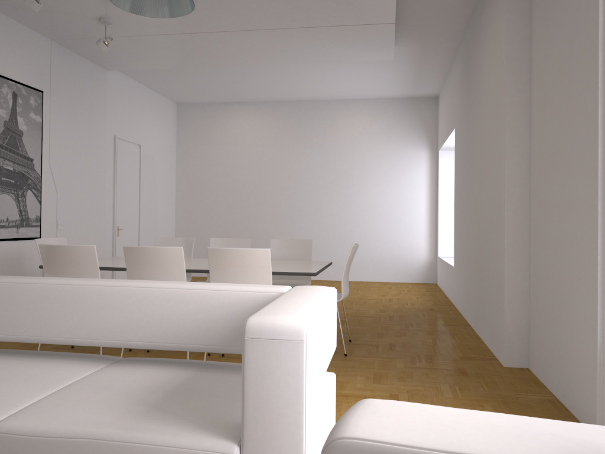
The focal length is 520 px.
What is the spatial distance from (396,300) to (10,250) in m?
5.00

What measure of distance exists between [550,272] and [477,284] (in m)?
1.84

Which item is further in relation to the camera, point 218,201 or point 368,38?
point 218,201

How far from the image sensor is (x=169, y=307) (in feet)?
6.97

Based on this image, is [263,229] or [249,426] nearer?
[249,426]

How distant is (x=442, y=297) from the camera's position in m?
7.94

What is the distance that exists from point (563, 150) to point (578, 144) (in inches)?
10.7

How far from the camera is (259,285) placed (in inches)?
84.9

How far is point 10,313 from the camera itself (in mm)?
2228

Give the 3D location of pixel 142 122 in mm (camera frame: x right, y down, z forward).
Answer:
(-2814, -1637, 9190)

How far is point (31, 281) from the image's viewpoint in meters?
2.26

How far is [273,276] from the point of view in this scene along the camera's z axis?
18.9 ft

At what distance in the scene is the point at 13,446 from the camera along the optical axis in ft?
4.97

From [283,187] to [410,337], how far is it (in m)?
5.65

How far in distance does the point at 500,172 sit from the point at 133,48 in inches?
191

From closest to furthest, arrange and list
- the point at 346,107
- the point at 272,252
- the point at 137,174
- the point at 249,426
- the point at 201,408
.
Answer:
the point at 249,426 < the point at 201,408 < the point at 272,252 < the point at 137,174 < the point at 346,107

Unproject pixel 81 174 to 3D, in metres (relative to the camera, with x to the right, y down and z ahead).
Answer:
(-3.00, -0.57, 7.10)

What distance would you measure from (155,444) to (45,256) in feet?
10.1

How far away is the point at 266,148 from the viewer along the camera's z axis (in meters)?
10.4

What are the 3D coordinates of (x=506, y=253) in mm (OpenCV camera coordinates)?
(1605, 298, 4118)

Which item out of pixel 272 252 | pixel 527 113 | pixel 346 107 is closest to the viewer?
pixel 527 113

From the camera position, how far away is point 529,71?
411 centimetres
